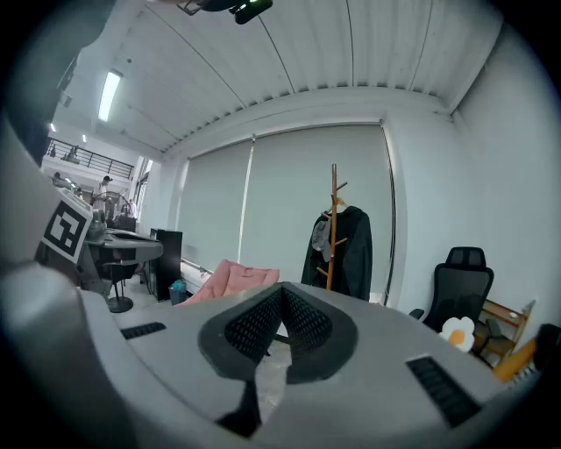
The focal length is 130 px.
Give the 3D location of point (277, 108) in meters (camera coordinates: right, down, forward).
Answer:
(-0.066, -1.554, 1.507)

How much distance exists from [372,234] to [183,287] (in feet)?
8.602

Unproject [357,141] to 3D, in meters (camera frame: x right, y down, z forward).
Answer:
(0.917, -0.970, 1.355)

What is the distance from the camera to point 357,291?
24.74 inches

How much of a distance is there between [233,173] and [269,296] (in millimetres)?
2239

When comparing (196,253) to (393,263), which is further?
(196,253)

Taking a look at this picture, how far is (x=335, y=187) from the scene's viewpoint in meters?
0.917

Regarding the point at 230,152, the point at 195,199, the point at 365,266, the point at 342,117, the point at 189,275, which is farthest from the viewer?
the point at 195,199

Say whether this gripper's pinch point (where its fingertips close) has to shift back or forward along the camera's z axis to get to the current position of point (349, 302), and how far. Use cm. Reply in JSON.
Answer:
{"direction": "back", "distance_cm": 3.3}

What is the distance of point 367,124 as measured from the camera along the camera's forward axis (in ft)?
4.285

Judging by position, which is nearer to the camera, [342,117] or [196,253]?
[342,117]

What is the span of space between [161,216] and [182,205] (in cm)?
71.6

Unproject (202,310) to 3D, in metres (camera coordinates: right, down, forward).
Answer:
(-0.048, 0.054, 0.064)

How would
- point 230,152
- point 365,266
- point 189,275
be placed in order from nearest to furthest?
point 365,266 → point 189,275 → point 230,152

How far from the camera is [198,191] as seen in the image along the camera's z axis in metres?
2.343

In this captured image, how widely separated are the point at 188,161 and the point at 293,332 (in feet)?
12.755

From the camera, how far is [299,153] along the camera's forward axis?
162.3 centimetres

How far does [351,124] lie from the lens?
1.386 m

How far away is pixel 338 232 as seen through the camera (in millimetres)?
895

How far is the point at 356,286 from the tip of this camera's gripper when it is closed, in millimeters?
739

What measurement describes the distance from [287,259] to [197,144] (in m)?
2.934

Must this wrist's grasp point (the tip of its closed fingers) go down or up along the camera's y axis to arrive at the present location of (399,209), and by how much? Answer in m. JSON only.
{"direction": "up", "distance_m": 0.168}

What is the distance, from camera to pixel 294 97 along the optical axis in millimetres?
1376

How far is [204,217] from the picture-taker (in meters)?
2.152

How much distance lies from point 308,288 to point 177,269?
2.577 m

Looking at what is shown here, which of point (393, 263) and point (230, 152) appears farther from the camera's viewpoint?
point (230, 152)

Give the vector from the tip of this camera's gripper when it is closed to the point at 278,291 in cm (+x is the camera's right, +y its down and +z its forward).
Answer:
(0.4, 0.3, -0.9)
